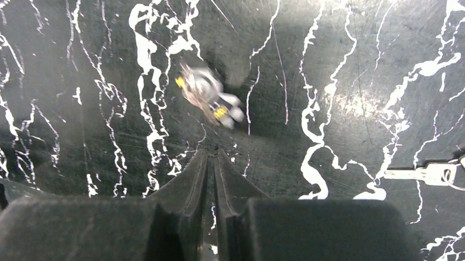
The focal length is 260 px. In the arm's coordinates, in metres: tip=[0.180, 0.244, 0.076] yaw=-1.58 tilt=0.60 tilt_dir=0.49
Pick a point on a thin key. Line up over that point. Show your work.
Thin key: at (430, 174)
Going straight down, the gripper lands at: (223, 120)
Offset right in the image: about 0.146 m
Offset up in the image: about -0.028 m
Image right, in the arm's axes = (cos(yaw), sin(yaw)) = (cos(-1.58), sin(-1.58)) = (-0.009, -1.000)
Image up, in the arm's axes = (-sin(yaw), cos(yaw)) = (1.000, -0.009)
Move = offset right * image right + offset up * image up = 0.146 * (-0.009, -1.000) + (-0.028) * (1.000, -0.009) = (-0.029, -0.146) m
Goal = tip + move = (0.180, 0.244) + (-0.029, -0.146) = (0.151, 0.098) m
Length of the move = sqrt((-0.029)^2 + (-0.146)^2) = 0.149 m
Lined up before the move (within 0.02 m)? 0.149 >= 0.02, so no
